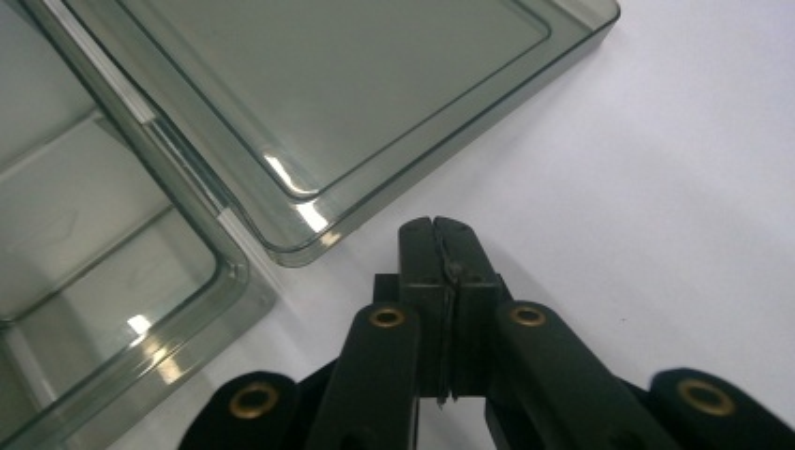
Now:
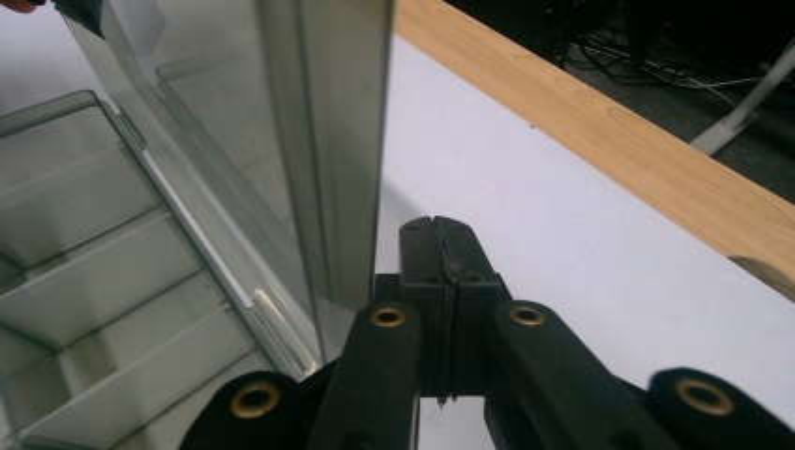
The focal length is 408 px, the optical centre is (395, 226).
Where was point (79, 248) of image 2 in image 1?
out of view
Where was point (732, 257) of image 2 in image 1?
out of view
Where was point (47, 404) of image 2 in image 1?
out of view
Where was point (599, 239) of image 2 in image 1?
[677, 25]
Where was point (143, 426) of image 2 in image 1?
[59, 293]
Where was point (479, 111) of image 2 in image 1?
out of view
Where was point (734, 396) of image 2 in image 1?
on the gripper
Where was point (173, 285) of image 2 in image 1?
[82, 122]
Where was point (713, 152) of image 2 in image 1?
out of view
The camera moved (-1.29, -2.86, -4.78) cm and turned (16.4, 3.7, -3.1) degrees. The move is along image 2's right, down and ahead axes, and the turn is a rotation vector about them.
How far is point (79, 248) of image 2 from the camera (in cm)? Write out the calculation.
Match in image 1: out of view, so can't triangulate
Depth by eye ≈ 19.0 cm
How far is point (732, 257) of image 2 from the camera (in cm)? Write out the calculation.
Match in image 1: out of view, so can't triangulate
Depth by eye ≈ 23.1 cm
